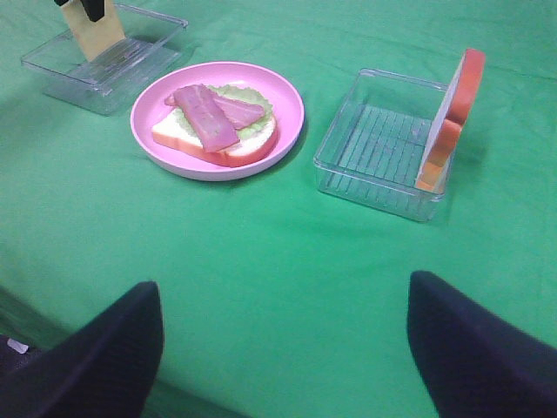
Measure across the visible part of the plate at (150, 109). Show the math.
Actual span ≈ 20.2 cm
Edges: (130, 121), (303, 121)
Span in pixels = 303 - 130 = 173 px
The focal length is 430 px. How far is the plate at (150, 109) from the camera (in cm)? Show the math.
Distance from the camera = focal length · actual span / span in pixels = 430 · 20.2 / 173 = 50.2 cm
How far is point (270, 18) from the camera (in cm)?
73.1
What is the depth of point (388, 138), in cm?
53.6
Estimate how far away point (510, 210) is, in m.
0.46
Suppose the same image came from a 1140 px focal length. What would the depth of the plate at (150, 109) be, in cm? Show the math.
Distance from the camera = focal length · actual span / span in pixels = 1140 · 20.2 / 173 = 133.1 cm
